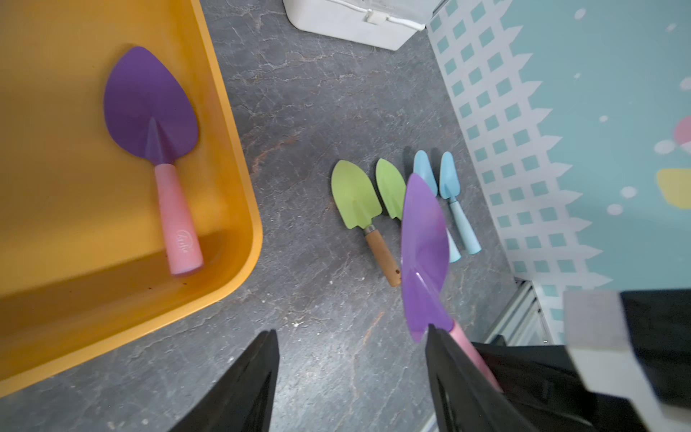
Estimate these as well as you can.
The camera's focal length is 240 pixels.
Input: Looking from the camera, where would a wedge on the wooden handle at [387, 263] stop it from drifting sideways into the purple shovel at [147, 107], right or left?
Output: Left
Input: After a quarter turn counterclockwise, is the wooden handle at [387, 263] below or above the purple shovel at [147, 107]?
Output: Above
